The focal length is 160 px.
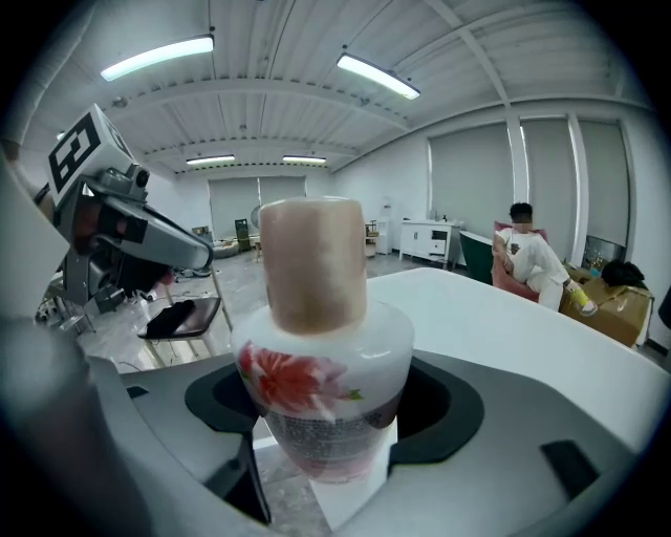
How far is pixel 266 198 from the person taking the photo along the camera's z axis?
15.546 ft

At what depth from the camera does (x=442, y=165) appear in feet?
7.56

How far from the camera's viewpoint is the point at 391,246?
3.57m

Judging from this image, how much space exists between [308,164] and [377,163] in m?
2.58

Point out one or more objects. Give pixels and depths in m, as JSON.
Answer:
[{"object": "beige cap", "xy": [315, 270], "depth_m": 0.062}]

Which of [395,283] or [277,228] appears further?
[395,283]

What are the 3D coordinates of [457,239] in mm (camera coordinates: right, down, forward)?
(2020, -472, 2214)

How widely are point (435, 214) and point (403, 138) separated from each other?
6.162 ft

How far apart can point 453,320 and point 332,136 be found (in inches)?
166.94

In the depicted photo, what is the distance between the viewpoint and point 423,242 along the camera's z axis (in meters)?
2.48

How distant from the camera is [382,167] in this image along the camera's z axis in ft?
11.26

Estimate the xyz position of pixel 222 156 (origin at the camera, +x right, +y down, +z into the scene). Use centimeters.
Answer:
(-253.4, -251.4, 267.9)

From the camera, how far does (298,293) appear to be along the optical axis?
63mm

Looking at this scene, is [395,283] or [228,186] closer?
[395,283]

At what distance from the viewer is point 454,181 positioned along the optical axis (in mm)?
2216

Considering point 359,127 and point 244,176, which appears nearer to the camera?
point 359,127

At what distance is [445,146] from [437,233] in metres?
1.76

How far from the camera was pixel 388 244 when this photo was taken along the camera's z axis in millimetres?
3445
